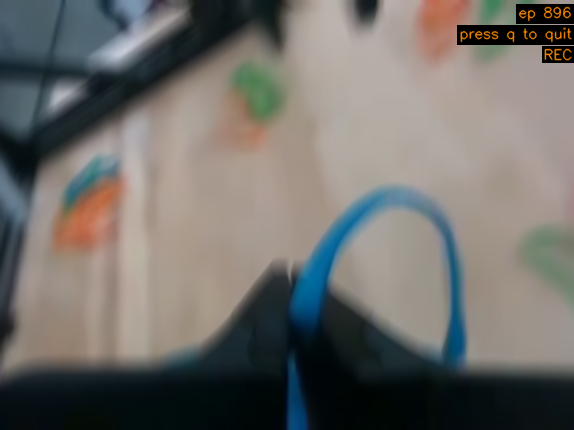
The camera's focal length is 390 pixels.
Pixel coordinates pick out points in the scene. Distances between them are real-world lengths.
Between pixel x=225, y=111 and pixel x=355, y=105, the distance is 15.3 centimeters.
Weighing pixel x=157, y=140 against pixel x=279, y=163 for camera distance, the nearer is pixel x=279, y=163.
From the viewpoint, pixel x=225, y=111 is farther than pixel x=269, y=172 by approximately 6.9 centimeters.
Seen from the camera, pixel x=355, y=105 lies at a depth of 35.0 centimeters.
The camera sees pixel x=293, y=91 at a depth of 39.4 centimeters.
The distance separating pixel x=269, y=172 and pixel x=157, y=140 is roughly 18.4 centimeters.
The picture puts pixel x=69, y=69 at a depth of 47.5 centimeters.
